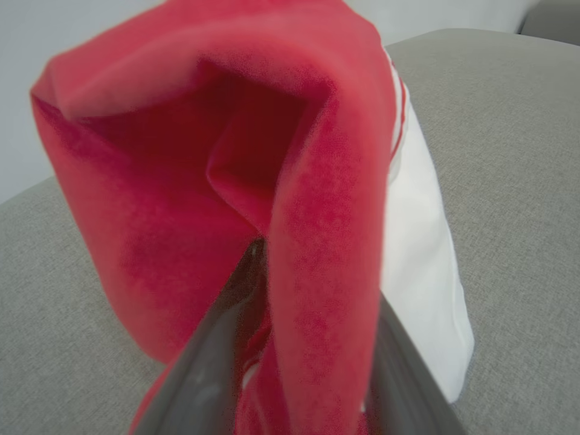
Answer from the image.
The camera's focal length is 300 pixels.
Say which is nearer to the lens: the surface at [490, 141] or the surface at [36, 382]. The surface at [36, 382]
At what distance from the camera does the surface at [522, 337] appear (cm)? 12.4 centimeters
How much deeper does the surface at [5, 32] sit in the image than the surface at [542, 257] (cm)? 12.2 centimeters
what depth is the surface at [450, 138] at
In cm, please. 25.3 centimeters
Need depth of the surface at [1, 291] from the camera. In cm, please. 16.6 centimeters
